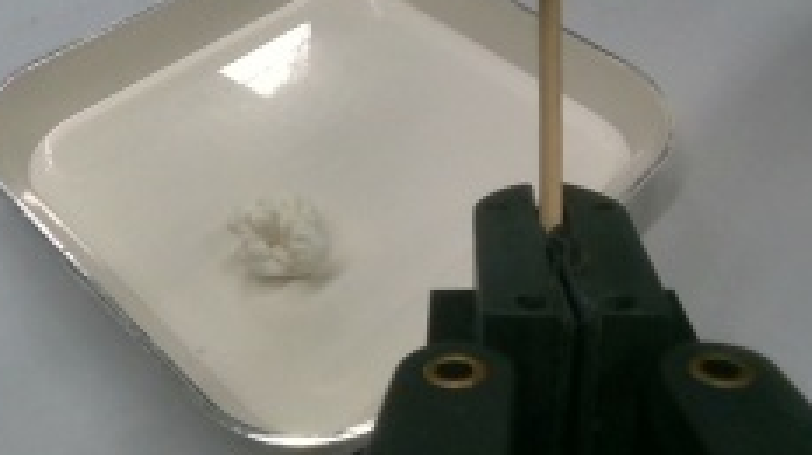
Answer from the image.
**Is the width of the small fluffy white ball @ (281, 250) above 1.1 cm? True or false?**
True.

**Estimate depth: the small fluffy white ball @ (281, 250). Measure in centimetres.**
18 cm.

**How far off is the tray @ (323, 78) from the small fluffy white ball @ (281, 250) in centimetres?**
8 cm.

